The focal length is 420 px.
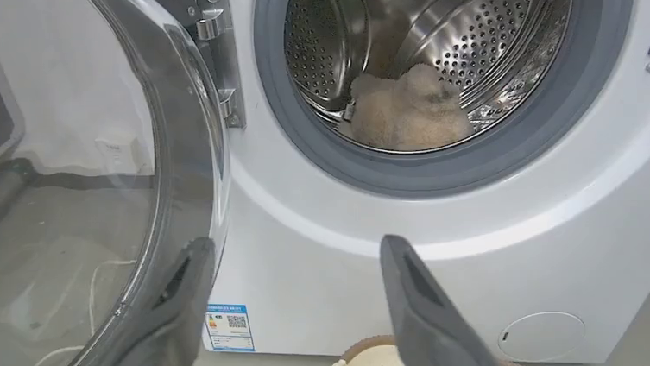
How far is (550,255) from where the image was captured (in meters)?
0.511

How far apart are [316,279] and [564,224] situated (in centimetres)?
30.2

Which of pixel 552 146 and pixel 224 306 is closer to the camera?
pixel 552 146

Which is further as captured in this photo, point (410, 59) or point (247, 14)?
point (410, 59)

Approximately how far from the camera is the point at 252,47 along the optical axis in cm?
42.2

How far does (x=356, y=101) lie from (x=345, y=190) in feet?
1.033

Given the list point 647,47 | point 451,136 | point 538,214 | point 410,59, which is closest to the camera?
point 647,47

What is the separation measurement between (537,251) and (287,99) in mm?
343

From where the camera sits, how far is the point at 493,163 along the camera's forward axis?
47.4cm

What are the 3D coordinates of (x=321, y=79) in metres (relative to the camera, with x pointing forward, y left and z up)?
(0.810, 0.008, 0.190)

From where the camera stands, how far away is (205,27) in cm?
38.3

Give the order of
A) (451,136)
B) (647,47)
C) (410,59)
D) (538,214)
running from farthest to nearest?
(410,59), (451,136), (538,214), (647,47)

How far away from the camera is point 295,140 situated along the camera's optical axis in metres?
0.472

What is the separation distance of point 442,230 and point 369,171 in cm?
12.0

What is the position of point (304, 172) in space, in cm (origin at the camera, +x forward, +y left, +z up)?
(49.3, 2.5, 1.1)

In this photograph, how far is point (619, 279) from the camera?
525mm

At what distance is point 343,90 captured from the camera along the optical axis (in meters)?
0.829

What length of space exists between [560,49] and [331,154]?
0.259m

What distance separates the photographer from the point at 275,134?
470 mm

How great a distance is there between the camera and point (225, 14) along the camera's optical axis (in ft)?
1.328

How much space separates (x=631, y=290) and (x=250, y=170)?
50.0cm

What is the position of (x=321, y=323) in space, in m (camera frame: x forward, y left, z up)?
(0.600, 0.005, -0.205)

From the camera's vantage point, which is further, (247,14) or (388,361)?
(388,361)
